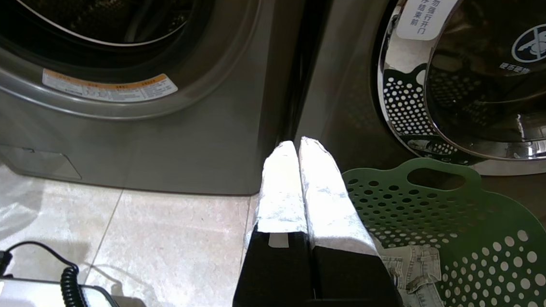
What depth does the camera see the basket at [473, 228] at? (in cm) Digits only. 66.5
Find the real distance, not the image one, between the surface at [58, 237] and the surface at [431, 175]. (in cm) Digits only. 84.1
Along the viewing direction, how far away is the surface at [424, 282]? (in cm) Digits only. 66.3
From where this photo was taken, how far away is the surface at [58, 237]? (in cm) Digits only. 73.9
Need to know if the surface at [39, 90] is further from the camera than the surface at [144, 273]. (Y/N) N
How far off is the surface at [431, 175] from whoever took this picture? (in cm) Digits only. 57.1
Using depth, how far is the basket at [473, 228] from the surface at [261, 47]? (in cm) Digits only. 58.3
